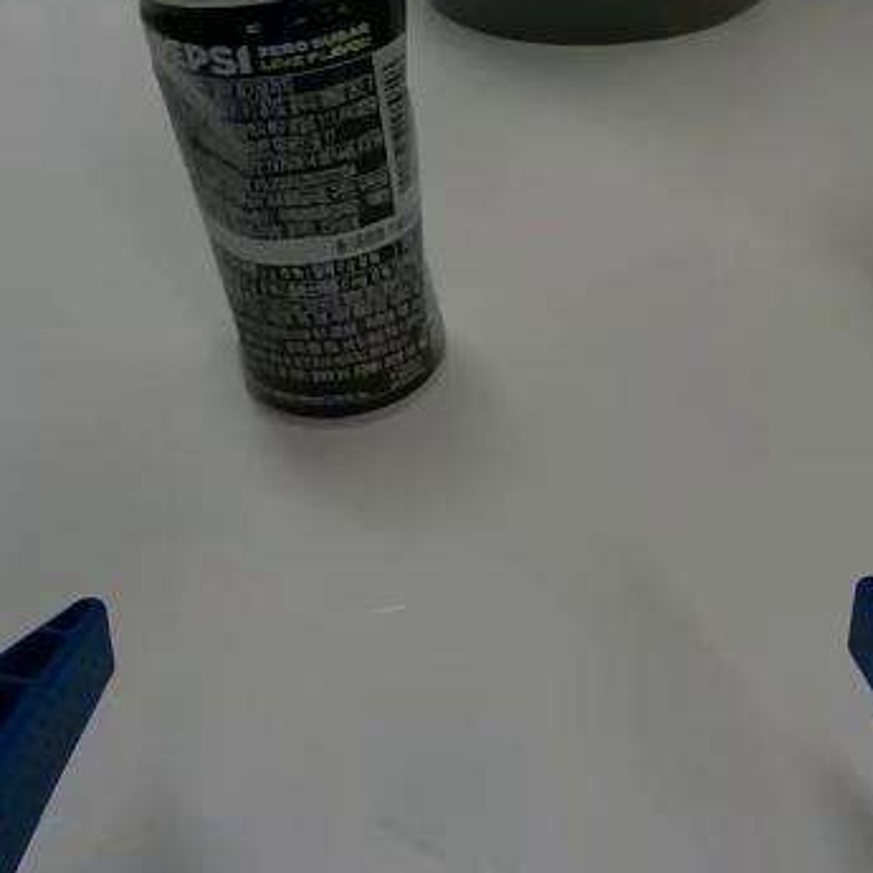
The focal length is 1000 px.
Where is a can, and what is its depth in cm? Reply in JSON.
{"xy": [282, 72], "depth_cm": 17.7}
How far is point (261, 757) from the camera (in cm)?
16.5
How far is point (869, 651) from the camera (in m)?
0.136
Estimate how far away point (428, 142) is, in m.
0.339
